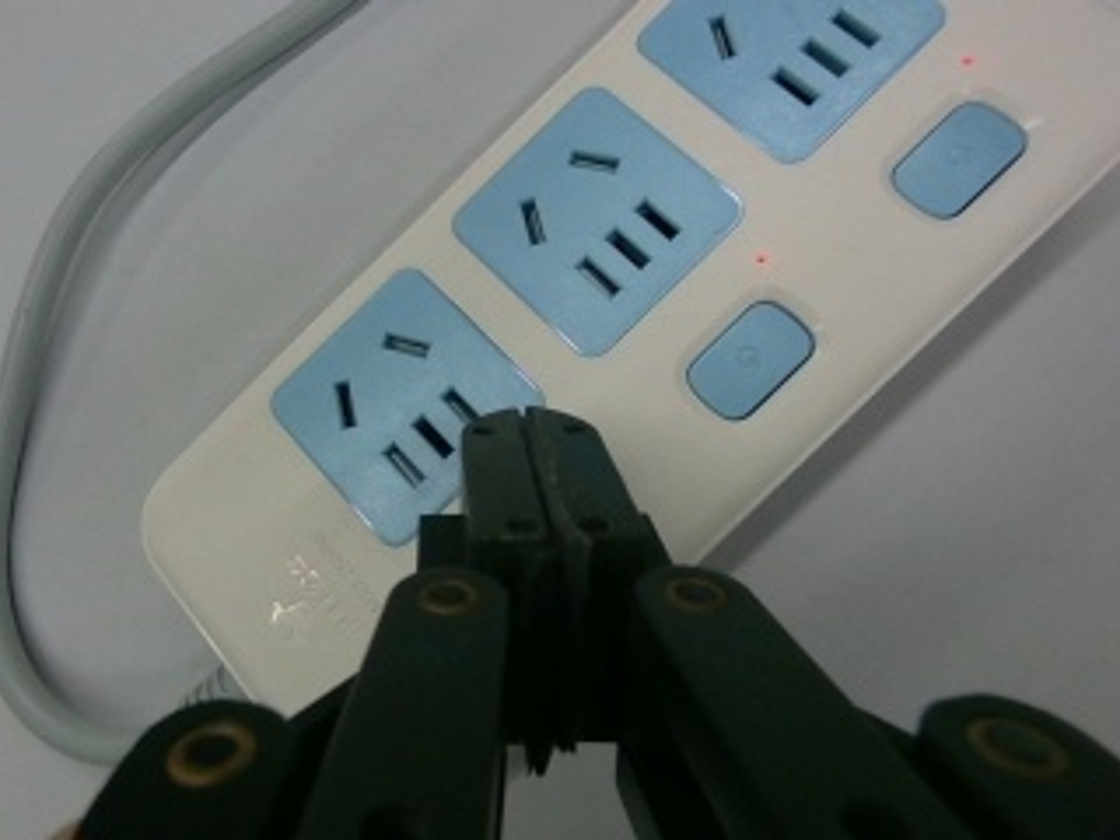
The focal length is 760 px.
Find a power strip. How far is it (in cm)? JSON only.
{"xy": [789, 166], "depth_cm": 11.4}
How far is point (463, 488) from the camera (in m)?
0.085
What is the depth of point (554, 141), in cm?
12.3
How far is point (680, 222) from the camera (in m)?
0.116
